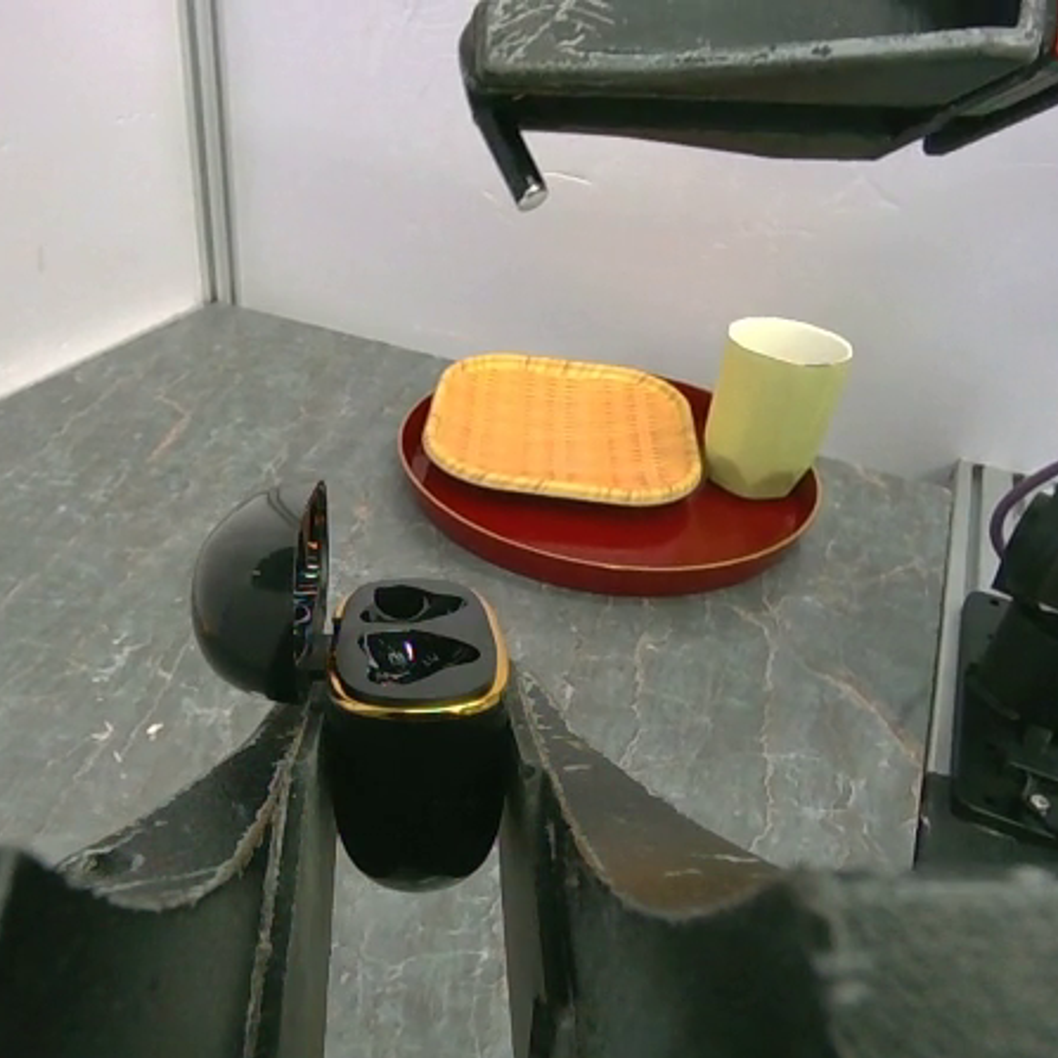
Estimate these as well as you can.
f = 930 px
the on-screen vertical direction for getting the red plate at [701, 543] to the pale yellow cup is up
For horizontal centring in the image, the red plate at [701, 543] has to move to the left.
